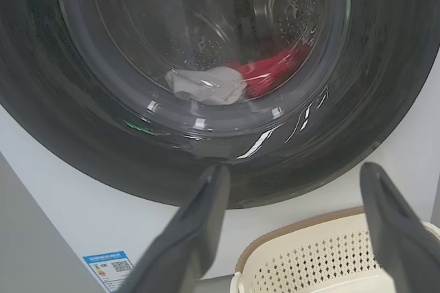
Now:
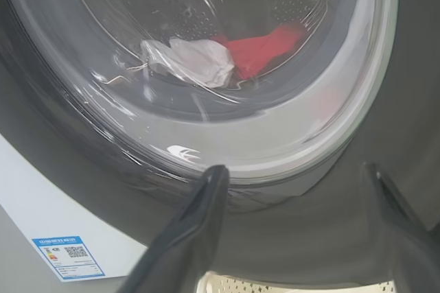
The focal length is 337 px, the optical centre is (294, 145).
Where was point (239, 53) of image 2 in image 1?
[251, 74]
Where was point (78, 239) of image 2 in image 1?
[123, 254]
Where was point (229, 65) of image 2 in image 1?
[242, 85]
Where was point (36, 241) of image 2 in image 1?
[86, 258]
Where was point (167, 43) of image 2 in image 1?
[187, 73]
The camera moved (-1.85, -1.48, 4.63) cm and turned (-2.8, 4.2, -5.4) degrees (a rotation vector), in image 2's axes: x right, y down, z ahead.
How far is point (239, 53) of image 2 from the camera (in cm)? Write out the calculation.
Same point in image 1: (251, 74)
Lens distortion: small
Without the rotation = (251, 74) rotated by (2.8, -4.2, 5.4) degrees = (233, 51)
Shift in x = 233 − 239 = -6 px, too small to triangulate
Depth by eye ≈ 44.5 cm
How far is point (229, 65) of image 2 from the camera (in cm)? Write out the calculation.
Same point in image 1: (242, 85)
Lens distortion: small
Without the rotation = (242, 85) rotated by (2.8, -4.2, 5.4) degrees = (223, 61)
Shift in x = 223 − 229 = -6 px, too small to triangulate
Depth by eye ≈ 44.8 cm
